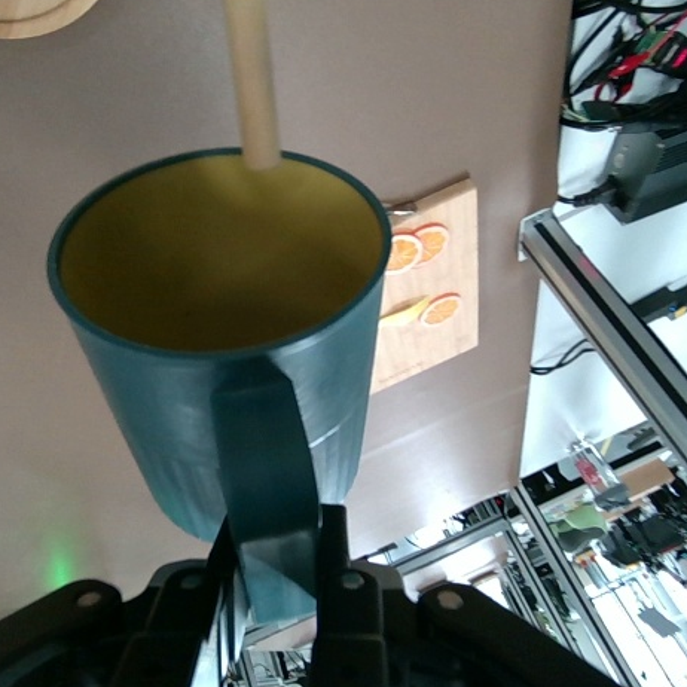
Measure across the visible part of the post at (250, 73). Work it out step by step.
Actual size: about 2.5 cm
Opposite edges: (233, 75), (270, 71)
Size in pixels = sqrt((270 - 233)^2 + (75 - 71)^2) = 37 px
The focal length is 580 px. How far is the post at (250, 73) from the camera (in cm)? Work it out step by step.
Distance = focal length * actual size / size in pixels = 580 * 2.5 / 37 = 39.2 cm
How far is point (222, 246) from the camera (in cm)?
19.1
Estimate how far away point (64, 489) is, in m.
0.77
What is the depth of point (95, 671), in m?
0.11
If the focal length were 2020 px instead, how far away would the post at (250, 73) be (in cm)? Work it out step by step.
Distance = focal length * actual size / size in pixels = 2020 * 2.5 / 37 = 136.5 cm
